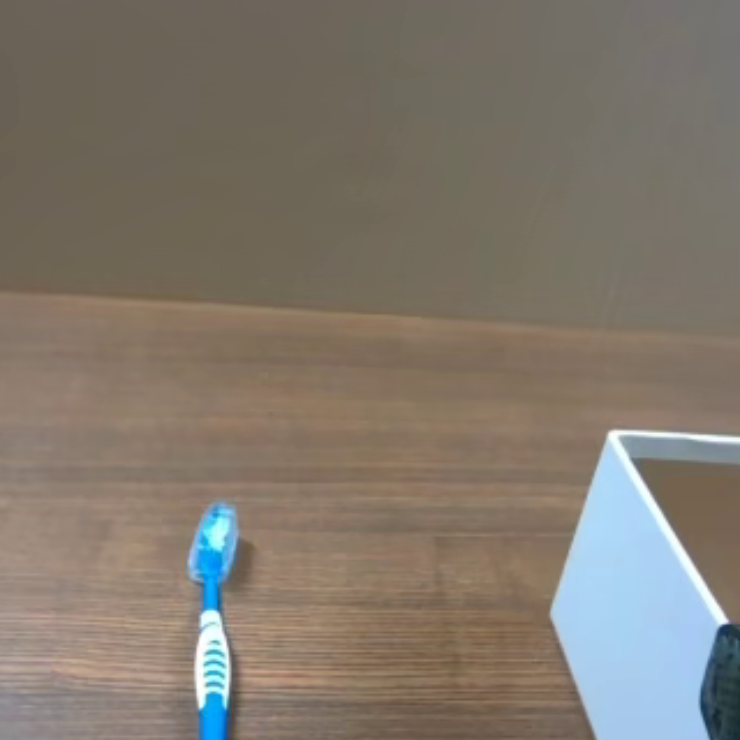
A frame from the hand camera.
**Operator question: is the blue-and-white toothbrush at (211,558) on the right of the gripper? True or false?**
false

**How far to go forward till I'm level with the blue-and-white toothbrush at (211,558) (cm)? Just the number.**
19.9

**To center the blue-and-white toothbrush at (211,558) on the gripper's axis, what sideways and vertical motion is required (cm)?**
left by 6.1, down by 14.1

